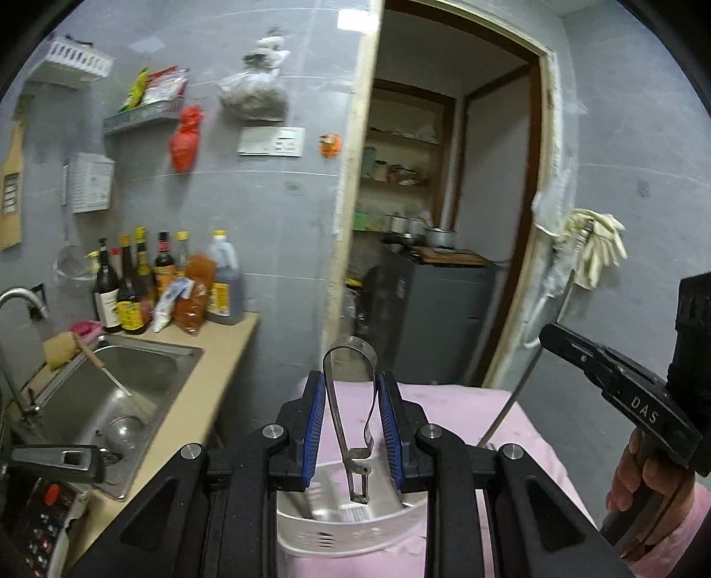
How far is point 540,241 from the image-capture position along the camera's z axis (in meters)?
0.796

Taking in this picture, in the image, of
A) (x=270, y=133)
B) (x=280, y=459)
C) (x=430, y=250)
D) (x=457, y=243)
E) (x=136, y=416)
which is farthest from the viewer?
(x=457, y=243)

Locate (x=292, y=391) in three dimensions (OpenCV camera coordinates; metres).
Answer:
(-0.212, 0.292, 0.930)

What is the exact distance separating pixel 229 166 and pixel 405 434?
30.67 inches

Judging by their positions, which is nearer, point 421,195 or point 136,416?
point 136,416

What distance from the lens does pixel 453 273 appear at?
1.213m

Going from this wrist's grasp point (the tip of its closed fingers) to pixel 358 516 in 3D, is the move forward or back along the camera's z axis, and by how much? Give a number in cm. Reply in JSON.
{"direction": "forward", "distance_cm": 14.6}

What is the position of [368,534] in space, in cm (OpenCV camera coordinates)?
(1.7, 22.6, 20.7)

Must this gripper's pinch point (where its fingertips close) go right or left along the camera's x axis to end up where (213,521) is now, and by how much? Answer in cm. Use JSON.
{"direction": "left", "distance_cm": 4.0}

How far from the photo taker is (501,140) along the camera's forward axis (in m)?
1.153

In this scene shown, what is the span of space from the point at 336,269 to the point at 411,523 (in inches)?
26.21

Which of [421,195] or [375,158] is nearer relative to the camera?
[375,158]

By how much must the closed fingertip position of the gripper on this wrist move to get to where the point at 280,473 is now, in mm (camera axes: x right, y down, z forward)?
(-20, 11, -65)

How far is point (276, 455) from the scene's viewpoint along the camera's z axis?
7.2 cm

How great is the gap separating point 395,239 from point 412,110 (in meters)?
1.149

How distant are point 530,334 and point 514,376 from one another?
22.2 cm

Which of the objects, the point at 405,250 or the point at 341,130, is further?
the point at 405,250

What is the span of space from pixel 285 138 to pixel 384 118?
1.563 meters

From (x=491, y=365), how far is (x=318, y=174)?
0.991 metres

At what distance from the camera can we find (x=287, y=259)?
0.751 metres

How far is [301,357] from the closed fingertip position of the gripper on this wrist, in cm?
77.8

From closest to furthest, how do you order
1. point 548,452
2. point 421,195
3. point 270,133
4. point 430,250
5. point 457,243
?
point 548,452, point 270,133, point 430,250, point 457,243, point 421,195

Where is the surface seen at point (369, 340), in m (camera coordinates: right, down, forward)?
(0.119, 0.204, 1.821)

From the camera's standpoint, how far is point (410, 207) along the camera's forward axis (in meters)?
2.032

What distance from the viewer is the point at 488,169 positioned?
52.59 inches

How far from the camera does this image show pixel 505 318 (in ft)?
3.214

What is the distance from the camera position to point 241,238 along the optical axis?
0.709 metres
